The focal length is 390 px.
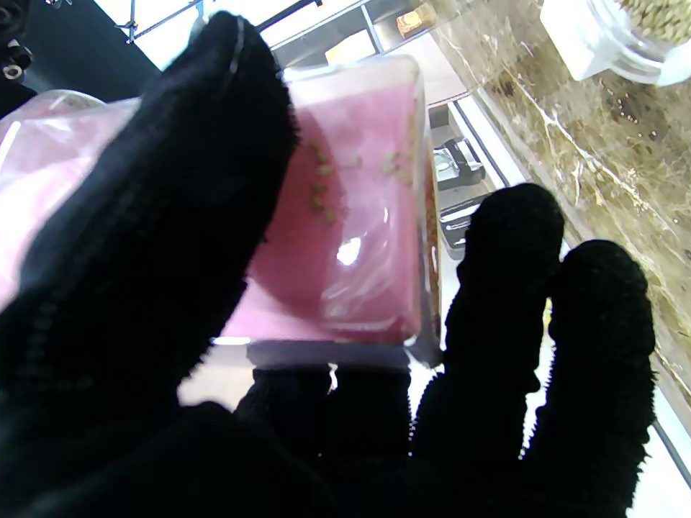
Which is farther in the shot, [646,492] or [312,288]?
[646,492]

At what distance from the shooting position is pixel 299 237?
0.264 ft

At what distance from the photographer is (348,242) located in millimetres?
79

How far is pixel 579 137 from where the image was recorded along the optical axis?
346 mm

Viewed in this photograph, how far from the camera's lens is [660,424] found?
0.415 m

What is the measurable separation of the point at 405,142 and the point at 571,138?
356 mm

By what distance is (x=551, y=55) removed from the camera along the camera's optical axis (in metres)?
0.329

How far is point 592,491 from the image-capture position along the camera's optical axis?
0.083 metres

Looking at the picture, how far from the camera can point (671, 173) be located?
0.830 feet

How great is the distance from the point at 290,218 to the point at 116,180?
0.033 metres

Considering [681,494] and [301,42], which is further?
[301,42]

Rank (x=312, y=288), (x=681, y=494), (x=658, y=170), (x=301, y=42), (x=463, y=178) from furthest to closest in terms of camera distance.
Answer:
(x=301, y=42) → (x=463, y=178) → (x=681, y=494) → (x=658, y=170) → (x=312, y=288)

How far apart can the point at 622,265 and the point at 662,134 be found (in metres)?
0.222

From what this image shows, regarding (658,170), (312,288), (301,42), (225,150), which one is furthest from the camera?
(301,42)

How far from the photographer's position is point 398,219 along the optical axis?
3.03 inches

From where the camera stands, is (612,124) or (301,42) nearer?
(612,124)

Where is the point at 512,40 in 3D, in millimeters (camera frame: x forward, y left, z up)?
(393, -165, 216)

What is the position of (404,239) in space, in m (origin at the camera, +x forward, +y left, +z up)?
(0.077, -0.012, 0.004)

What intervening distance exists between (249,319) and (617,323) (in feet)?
0.266

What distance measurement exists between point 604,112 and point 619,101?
2.3 cm

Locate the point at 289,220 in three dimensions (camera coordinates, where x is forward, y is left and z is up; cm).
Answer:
(8.0, 1.1, 0.8)

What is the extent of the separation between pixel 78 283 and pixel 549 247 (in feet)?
0.286

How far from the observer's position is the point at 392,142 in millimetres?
80
